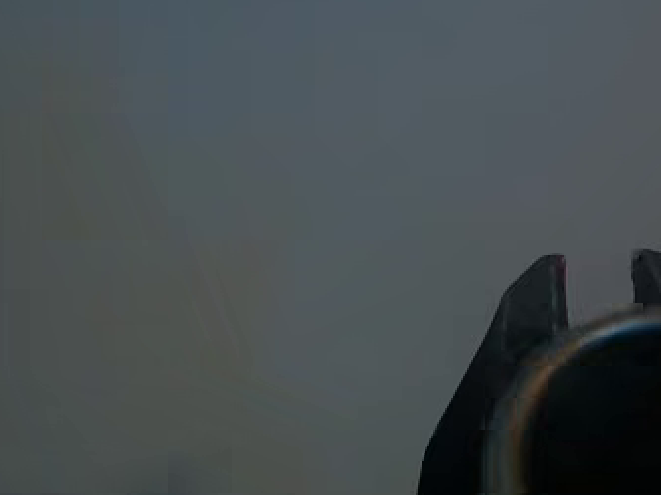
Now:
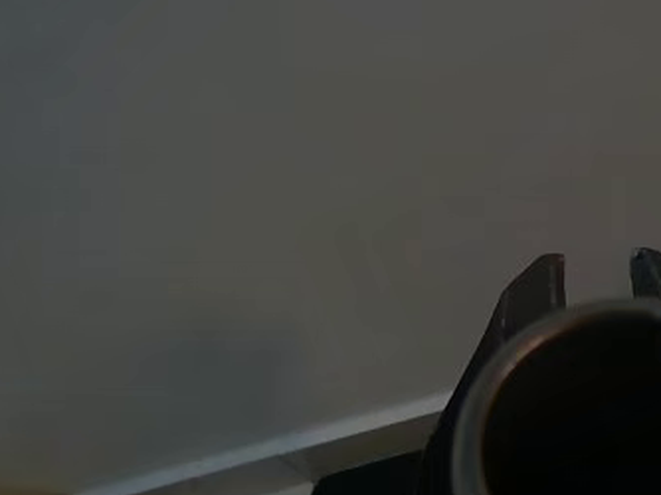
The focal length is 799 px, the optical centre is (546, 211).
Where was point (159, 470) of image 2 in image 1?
out of view
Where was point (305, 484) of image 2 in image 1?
out of view
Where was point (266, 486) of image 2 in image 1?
out of view
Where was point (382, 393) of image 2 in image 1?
out of view
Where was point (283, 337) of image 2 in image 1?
out of view
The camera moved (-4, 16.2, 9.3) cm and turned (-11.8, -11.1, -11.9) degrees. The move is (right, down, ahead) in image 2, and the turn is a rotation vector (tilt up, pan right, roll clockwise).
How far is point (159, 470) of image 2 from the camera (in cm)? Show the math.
Match in image 1: out of view, so can't triangulate
Estimated depth: about 74.5 cm
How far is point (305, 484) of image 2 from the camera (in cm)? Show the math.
Match in image 1: out of view, so can't triangulate
Estimated depth: about 77.6 cm
